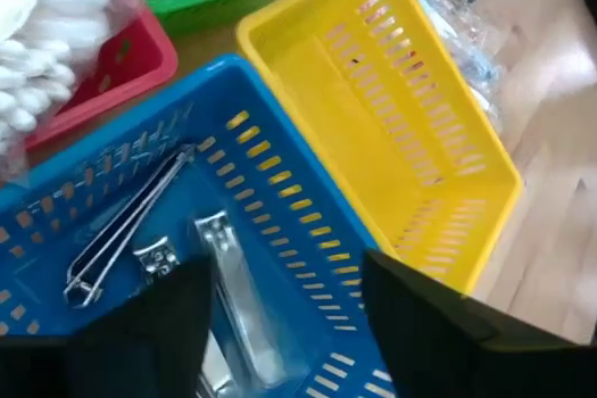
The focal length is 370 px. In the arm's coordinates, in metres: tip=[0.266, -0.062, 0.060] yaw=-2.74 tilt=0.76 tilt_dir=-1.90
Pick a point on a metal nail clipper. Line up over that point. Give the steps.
Metal nail clipper: pixel (231, 290)
Spot straight below the gripper: (197, 263)
Error right in the picture ~ 0.014 m
Error up in the picture ~ -0.011 m
Picture right, in the arm's axes = (cos(yaw), sin(yaw)) = (cos(-2.74), sin(-2.74)) = (-0.920, -0.391)
Picture up, in the arm's axes = (-sin(yaw), cos(yaw)) = (0.391, -0.920)
Move = error right * picture right + error up * picture up = 0.014 * (-0.920, -0.391) + (-0.011) * (0.391, -0.920) = (-0.017, 0.005) m
New position = tip + move = (0.266, -0.062) + (-0.017, 0.005) = (0.249, -0.057) m
Length of the move = sqrt((-0.017)**2 + 0.005**2) = 0.018 m
Already lined up (within 0.02 m)? 0.018 < 0.02, so yes
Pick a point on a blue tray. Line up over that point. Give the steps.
Blue tray: pixel (21, 226)
Spot straight below the gripper: (197, 263)
Error right in the picture ~ -0.069 m
Error up in the picture ~ 0.010 m
Picture right, in the arm's axes = (cos(yaw), sin(yaw)) = (cos(-2.74), sin(-2.74)) = (-0.920, -0.391)
Picture up, in the arm's axes = (-sin(yaw), cos(yaw)) = (0.391, -0.920)
Move = error right * picture right + error up * picture up = -0.069 * (-0.920, -0.391) + 0.010 * (0.391, -0.920) = (0.067, 0.018) m
New position = tip + move = (0.266, -0.062) + (0.067, 0.018) = (0.333, -0.044) m
Length of the move = sqrt(0.067**2 + 0.018**2) = 0.069 m
Already lined up (within 0.02 m)? 0.069 >= 0.02, so no
